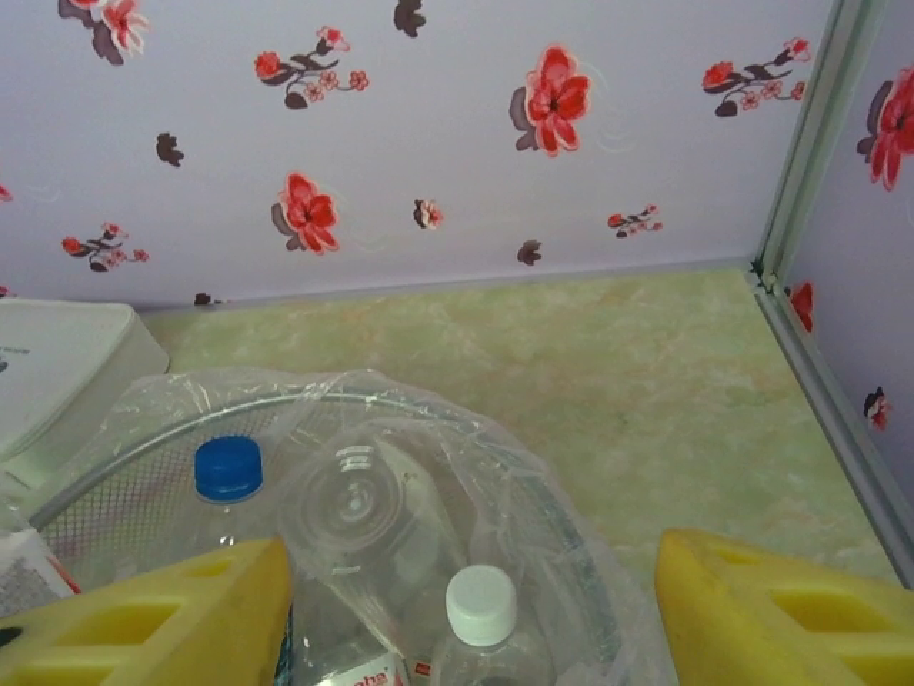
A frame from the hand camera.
<question>To reach the blue-capped bottle at (x=233, y=510), does the white-capped bottle at (x=493, y=643) need to go left or right, judging by the image?
Options: left | right</question>
<answer>left</answer>
<question>Is the blue cap at (x=226, y=463) narrow enough to fit between fingers with a 0.07 meters opening?
Options: No | Yes</question>
<answer>Yes</answer>
<question>Reply with right or left: which side of the blue cap at (x=226, y=463) is the white-capped bottle at (x=493, y=643) on in the image?
Options: left | right</question>
<answer>right</answer>
<question>Which way does the white-capped bottle at (x=493, y=643) have to go in the picture to reach the blue-capped bottle at (x=233, y=510)? Up or down?
Options: down | up</question>
<answer>up</answer>
<question>In this photo, with respect to the white cap at (x=480, y=599), does the blue cap at (x=226, y=463) appear left or right?
Options: right | left</question>
<answer>left</answer>
